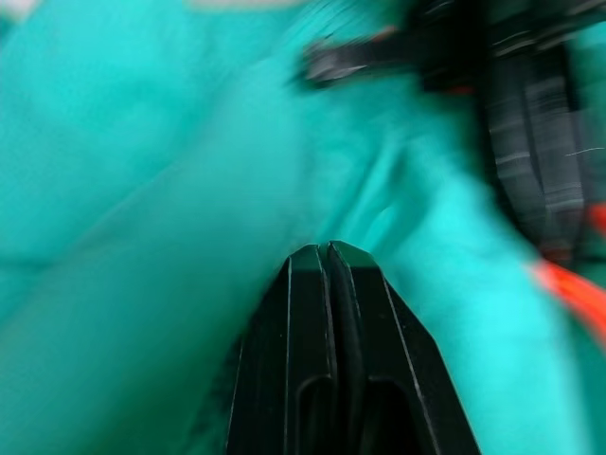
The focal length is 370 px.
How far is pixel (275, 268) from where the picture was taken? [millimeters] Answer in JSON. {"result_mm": 86}
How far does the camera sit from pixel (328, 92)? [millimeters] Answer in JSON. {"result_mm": 119}
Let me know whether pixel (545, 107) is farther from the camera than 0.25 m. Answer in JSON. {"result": false}
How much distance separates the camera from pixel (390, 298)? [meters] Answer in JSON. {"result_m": 0.069}
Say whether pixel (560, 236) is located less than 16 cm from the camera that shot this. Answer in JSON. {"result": true}
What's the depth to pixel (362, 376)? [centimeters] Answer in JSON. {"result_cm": 5.7}
